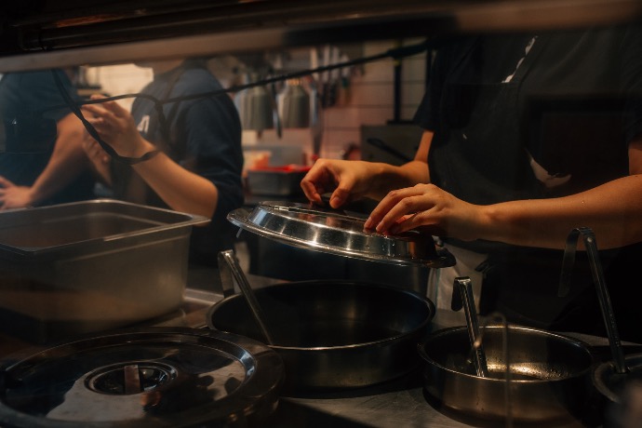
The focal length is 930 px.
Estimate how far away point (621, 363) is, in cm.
99.3
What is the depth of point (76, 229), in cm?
146.2
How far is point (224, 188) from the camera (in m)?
1.518
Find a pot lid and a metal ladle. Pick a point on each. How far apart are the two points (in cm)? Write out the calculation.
Pot lid: pixel (337, 234), depth ≈ 107.5 cm
Metal ladle: pixel (598, 287), depth ≈ 101.7 cm
Gap in the image plane ≈ 29.2 cm
Depth gap = 107.5 - 101.7 = 5.8 cm
Straight-line distance = √(gap in the image plane² + depth gap²) = √(29.2² + 5.8²) = 29.8 cm
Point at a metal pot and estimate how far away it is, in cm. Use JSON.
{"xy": [334, 330], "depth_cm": 125.0}
